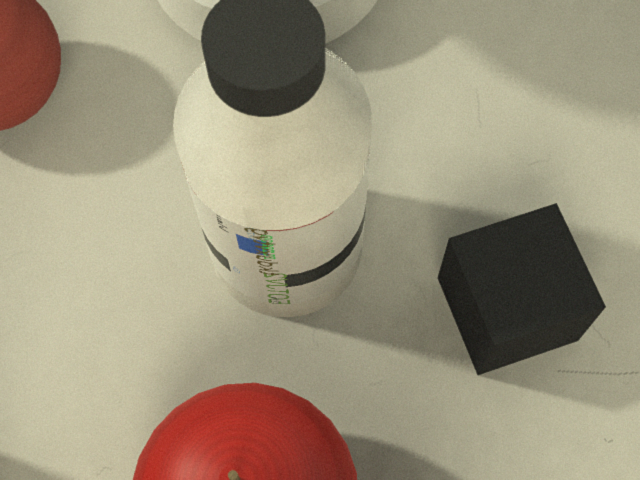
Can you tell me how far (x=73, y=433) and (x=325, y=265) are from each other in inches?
4.18

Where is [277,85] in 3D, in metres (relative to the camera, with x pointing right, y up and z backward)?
(-0.010, 0.036, -0.234)

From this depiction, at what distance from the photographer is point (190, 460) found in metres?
0.275

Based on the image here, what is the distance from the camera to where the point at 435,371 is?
347 millimetres

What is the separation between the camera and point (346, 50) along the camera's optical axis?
39.6cm

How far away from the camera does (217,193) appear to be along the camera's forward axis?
26.8 centimetres

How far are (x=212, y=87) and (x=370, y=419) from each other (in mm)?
143

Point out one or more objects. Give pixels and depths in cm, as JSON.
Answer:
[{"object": "bottle", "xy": [276, 155], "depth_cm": 25.6}]

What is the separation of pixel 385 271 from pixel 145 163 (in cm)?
10.0

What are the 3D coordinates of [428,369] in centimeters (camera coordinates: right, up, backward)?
(3.8, -4.5, -34.7)

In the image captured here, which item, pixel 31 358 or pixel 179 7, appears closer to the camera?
pixel 31 358

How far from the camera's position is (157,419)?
0.341 m

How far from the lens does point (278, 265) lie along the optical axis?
1.004 feet

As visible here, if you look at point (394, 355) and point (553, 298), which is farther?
point (394, 355)

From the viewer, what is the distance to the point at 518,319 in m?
0.314

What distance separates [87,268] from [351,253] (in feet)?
0.330

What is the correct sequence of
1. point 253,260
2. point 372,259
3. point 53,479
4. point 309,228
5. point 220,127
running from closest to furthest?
point 220,127
point 309,228
point 253,260
point 53,479
point 372,259

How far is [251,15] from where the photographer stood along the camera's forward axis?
24.2 centimetres
